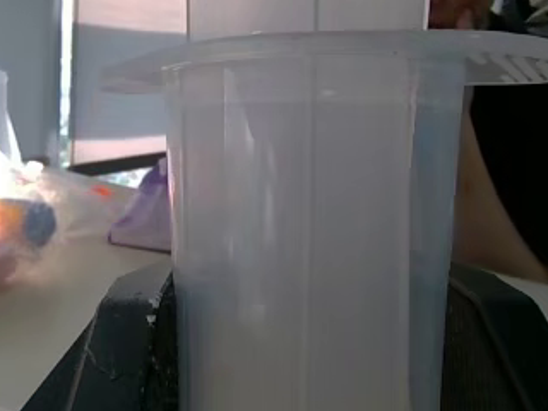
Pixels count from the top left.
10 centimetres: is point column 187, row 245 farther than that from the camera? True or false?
false

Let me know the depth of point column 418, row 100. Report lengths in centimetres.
Maybe 7.8 centimetres.

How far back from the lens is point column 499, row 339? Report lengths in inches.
Estimated at 2.8 inches.

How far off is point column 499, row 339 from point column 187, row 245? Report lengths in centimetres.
roughly 3.8 centimetres

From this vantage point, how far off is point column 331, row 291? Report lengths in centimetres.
Depth: 7.8 centimetres.

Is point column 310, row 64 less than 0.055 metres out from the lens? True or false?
false

